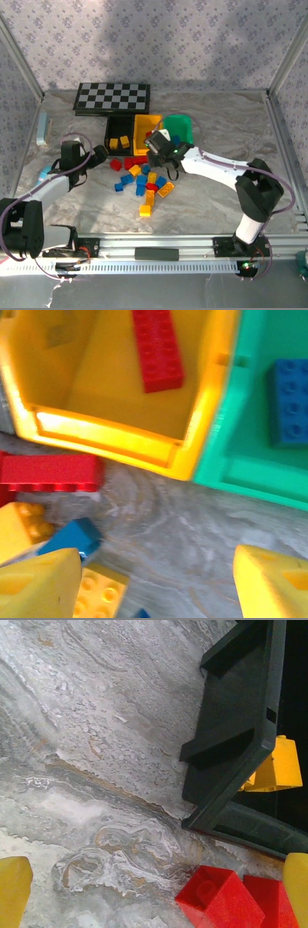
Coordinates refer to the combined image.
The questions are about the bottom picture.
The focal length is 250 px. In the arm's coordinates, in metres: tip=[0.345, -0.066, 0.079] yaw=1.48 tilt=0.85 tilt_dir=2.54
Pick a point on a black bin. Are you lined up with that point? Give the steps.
Black bin: at (232, 729)
Spot straight below the gripper: (101, 859)
Offset right in the picture ≈ 0.052 m
Offset up in the picture ≈ 0.070 m
Picture right, in the arm's axes = (cos(yaw), sin(yaw)) = (cos(1.48), sin(1.48)) = (0.091, 0.996)
Picture up, in the arm's axes = (-sin(yaw), cos(yaw)) = (-0.996, 0.091)
Move = offset right · picture right + offset up · picture up = 0.052 · (0.091, 0.996) + 0.070 · (-0.996, 0.091) = (-0.065, 0.058) m
Target = tip + move = (0.345, -0.066) + (-0.065, 0.058) = (0.280, -0.008) m
Distance to move = √((-0.065)² + 0.058²) = 0.087 m
Lined up (within 0.02 m)? 0.087 ≥ 0.02, so no
